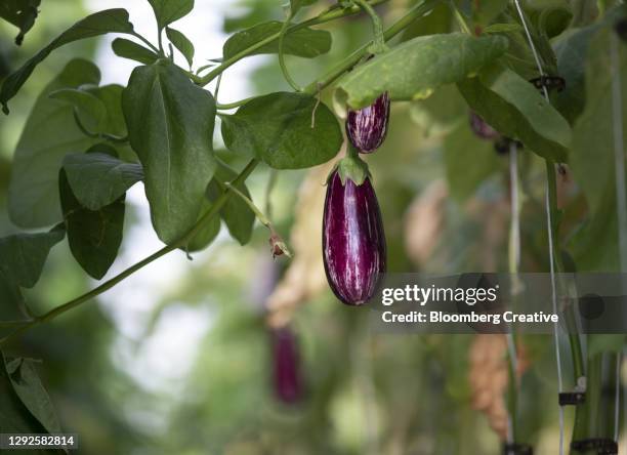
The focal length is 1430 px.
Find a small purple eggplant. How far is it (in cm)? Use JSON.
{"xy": [352, 239], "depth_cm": 121.9}
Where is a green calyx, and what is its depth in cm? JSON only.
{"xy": [352, 168], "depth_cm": 123.4}
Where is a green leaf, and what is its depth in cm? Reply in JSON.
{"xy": [170, 142], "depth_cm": 119.8}
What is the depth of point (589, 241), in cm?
137.0
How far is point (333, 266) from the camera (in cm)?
122.2
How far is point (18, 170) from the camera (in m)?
1.509
